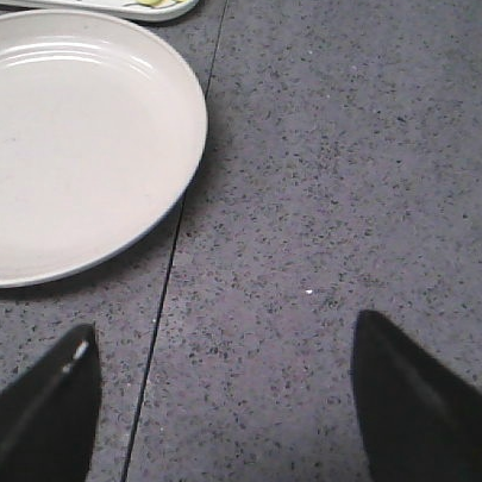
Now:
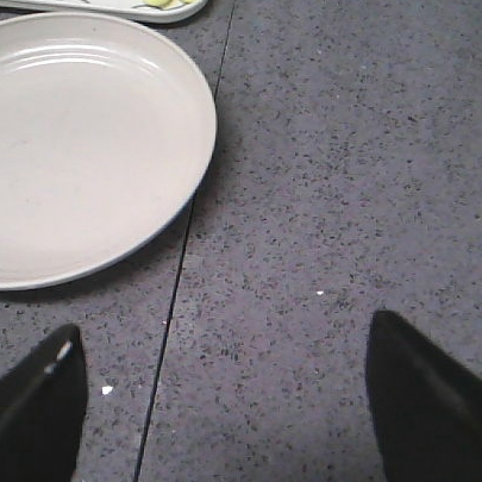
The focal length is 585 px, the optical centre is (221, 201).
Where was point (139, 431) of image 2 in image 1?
[128, 429]
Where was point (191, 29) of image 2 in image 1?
[182, 27]
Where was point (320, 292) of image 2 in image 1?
[310, 290]
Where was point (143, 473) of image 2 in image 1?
[131, 470]
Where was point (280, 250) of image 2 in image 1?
[270, 249]
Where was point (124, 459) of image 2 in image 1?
[112, 457]
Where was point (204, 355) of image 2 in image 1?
[193, 353]
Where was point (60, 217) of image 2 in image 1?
[49, 215]
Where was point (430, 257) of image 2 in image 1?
[418, 257]
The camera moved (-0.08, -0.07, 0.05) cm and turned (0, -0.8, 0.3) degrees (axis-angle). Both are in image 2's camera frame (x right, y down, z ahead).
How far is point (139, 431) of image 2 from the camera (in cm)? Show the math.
In image 1: (128, 429)
Lens distortion: small
Corrected for the turn = (128, 429) rotated by (0, 0.8, -0.3) degrees = (138, 429)
Disparity in y = 429 - 431 = -2 px, too small to triangulate
Estimated depth ≈ 25.8 cm
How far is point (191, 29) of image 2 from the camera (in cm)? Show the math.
In image 1: (182, 27)
Lens distortion: small
Corrected for the turn = (182, 27) rotated by (0, 0.8, -0.3) degrees = (189, 27)
Disparity in x = 189 - 191 = -2 px, too small to triangulate
Estimated depth ≈ 41.5 cm
